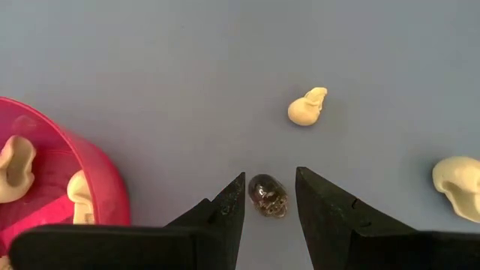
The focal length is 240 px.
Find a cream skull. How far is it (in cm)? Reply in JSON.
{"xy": [457, 169], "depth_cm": 11.4}
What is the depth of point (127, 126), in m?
0.140
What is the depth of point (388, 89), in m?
0.137
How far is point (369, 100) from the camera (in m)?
0.137
